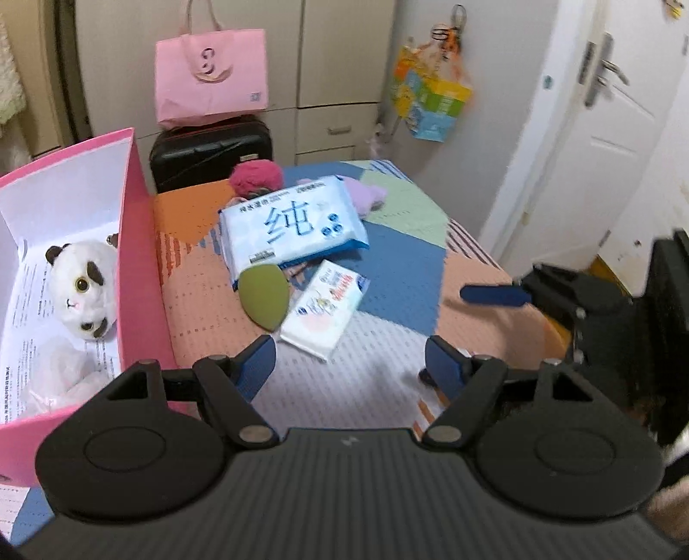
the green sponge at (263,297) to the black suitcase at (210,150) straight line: 68.4 cm
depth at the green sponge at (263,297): 23.4 cm
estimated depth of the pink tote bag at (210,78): 70.0 cm
